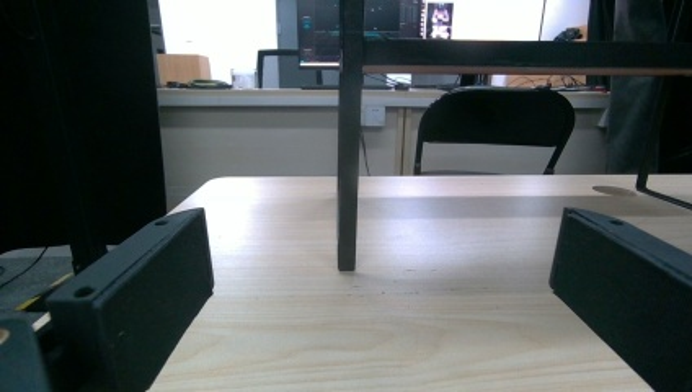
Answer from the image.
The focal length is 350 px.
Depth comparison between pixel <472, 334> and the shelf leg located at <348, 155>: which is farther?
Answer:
The shelf leg located at <348, 155>
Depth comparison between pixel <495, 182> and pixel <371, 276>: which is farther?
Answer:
Pixel <495, 182>
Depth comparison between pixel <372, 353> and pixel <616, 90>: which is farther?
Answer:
Pixel <616, 90>
